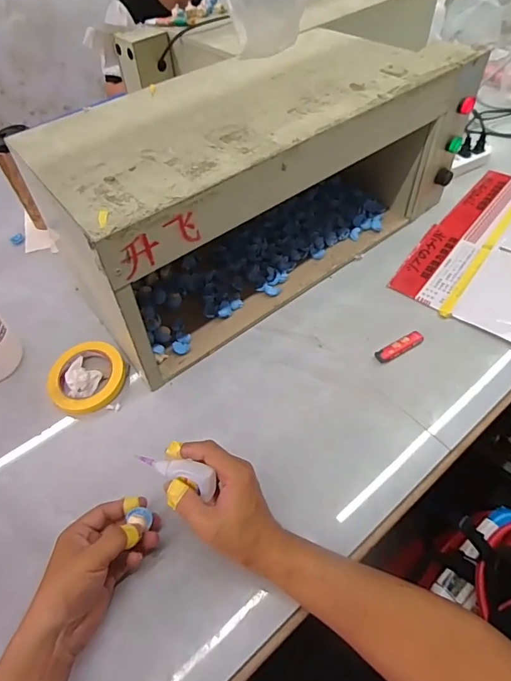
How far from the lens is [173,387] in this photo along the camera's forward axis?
0.62 m

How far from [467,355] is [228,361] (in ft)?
1.13

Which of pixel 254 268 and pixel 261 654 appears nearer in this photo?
pixel 261 654

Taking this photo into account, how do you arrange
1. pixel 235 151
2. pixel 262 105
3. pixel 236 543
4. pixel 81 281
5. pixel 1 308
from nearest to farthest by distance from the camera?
pixel 236 543, pixel 235 151, pixel 262 105, pixel 1 308, pixel 81 281

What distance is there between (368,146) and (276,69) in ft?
0.64

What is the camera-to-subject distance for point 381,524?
515 mm

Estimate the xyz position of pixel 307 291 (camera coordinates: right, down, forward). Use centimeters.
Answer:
(8.3, -8.3, 70.9)

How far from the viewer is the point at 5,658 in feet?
1.25

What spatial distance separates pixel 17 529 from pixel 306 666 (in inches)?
14.40

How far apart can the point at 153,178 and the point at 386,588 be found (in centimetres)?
47.2

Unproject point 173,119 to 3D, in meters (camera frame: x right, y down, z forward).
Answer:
(-0.111, -0.297, 0.541)

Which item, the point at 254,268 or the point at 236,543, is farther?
the point at 254,268

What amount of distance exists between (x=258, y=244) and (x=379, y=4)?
1.808ft

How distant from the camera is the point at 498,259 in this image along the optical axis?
2.408 feet

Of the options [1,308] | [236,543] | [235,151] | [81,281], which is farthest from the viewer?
[81,281]

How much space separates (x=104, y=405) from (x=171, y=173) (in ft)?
1.10

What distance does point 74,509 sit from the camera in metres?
0.54

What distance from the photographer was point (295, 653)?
0.53 metres

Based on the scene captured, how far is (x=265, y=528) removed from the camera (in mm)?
441

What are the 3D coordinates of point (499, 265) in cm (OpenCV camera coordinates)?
(40.5, -12.9, 73.0)

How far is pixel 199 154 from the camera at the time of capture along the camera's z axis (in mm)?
485

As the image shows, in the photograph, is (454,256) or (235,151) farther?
(454,256)

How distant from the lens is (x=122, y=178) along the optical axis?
1.511ft
